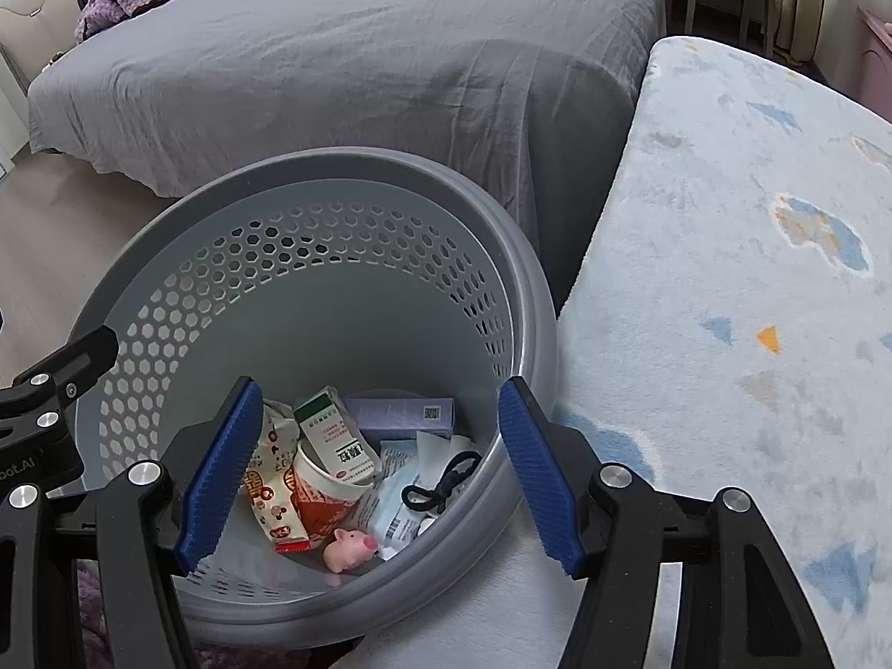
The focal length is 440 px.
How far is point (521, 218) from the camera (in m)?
0.326
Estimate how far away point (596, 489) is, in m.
0.070
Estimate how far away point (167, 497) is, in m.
0.071
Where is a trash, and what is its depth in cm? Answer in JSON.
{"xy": [350, 471], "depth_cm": 34.1}
